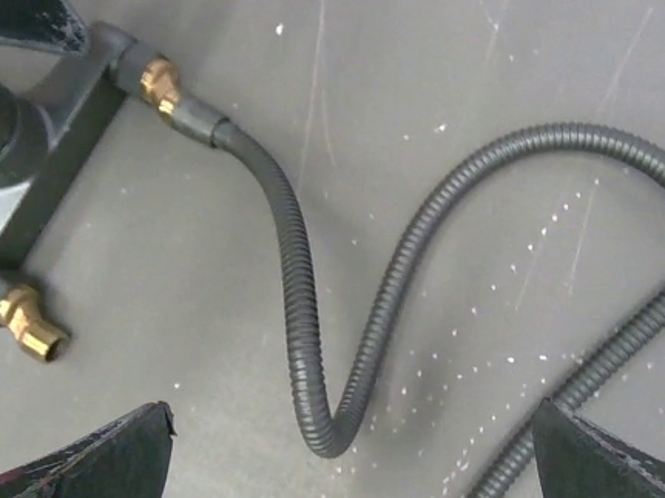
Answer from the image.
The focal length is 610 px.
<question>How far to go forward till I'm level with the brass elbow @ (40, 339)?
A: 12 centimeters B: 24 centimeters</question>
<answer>A</answer>
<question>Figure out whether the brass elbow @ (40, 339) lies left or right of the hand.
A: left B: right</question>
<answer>A</answer>
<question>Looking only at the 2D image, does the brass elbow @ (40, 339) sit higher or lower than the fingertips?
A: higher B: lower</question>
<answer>A</answer>
